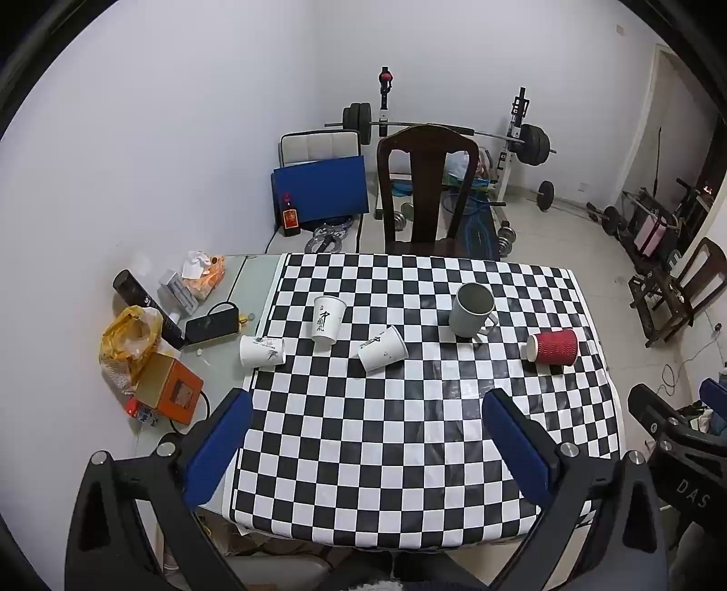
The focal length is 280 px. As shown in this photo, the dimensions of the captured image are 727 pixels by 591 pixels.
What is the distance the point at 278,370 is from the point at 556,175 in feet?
9.441

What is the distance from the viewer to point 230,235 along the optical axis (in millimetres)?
927

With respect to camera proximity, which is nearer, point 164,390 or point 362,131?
point 164,390

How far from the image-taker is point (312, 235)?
4.312 feet

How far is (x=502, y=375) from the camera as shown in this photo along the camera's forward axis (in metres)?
0.555

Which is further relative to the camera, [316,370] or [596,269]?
[596,269]

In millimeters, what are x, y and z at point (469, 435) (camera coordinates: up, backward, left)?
(-255, -486, -209)

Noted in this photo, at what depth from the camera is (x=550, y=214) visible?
2149 millimetres

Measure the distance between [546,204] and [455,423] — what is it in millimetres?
2545

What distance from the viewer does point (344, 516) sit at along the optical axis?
1.330ft

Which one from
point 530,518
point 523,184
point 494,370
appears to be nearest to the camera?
point 530,518

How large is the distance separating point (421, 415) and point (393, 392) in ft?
0.250

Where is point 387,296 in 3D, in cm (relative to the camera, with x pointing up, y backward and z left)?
(2.7, -69.3, -5.8)

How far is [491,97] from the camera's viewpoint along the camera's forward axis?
1.578m

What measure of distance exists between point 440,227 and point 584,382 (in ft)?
4.871

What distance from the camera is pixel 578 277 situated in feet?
5.485

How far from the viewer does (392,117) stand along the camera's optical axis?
6.091 feet

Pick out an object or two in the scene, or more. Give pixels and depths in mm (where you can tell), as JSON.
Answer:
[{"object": "checkered cloth", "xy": [409, 432], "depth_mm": 500}, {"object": "dark tube", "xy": [146, 302], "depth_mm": 476}, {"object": "grey mug", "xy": [471, 309]}, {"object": "orange box", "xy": [171, 387], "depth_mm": 453}, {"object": "yellow bag", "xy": [130, 336], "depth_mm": 423}, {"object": "red ribbed paper cup", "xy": [553, 347], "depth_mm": 511}]
